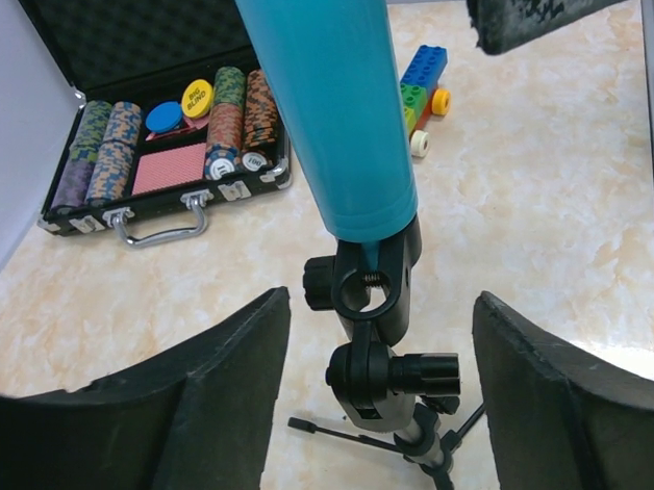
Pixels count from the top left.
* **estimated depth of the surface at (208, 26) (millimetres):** 600
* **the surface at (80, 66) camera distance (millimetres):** 644
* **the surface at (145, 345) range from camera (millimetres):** 465
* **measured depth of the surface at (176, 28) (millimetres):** 605
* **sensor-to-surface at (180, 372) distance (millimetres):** 84
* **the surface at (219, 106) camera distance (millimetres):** 552
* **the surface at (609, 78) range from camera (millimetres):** 461
